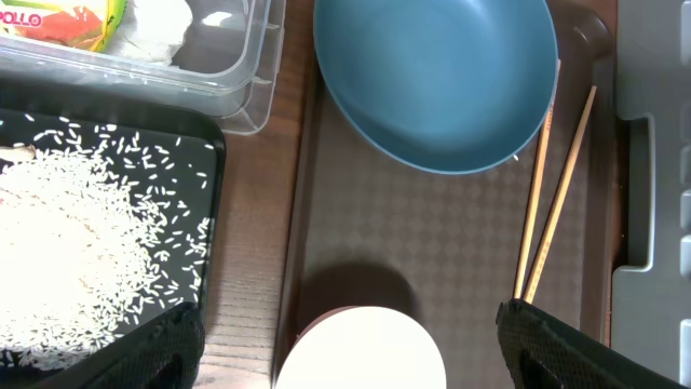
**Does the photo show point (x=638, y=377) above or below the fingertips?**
below

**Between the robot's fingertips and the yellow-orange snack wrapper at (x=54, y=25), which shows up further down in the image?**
the robot's fingertips

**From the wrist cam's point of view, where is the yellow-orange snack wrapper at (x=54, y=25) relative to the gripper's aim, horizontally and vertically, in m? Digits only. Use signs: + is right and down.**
(-0.18, -0.07)

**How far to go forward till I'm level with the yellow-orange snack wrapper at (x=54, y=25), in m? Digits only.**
0.17

